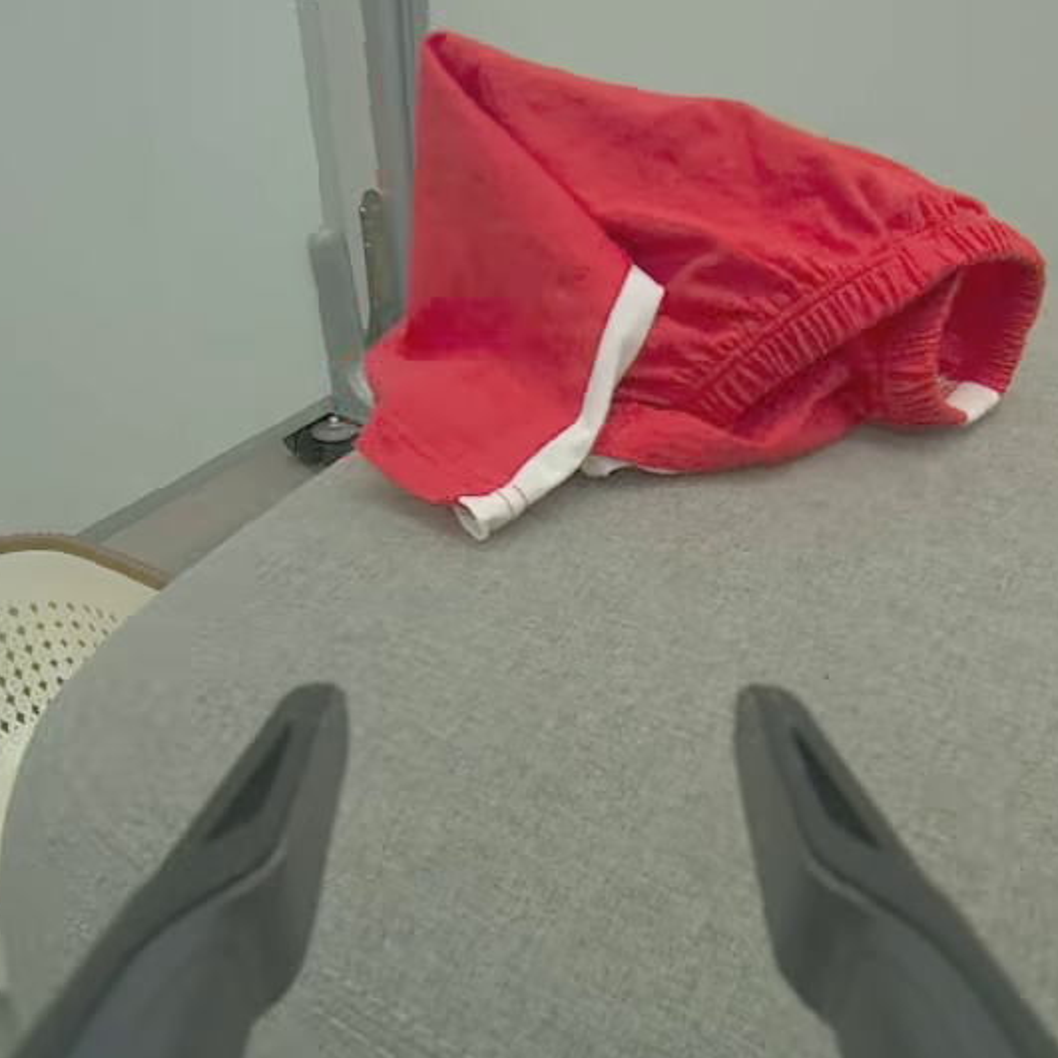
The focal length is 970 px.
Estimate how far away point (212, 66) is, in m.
0.763
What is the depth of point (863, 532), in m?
0.283
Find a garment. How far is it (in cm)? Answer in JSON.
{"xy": [710, 289], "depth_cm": 29.0}
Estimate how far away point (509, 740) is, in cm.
23.8
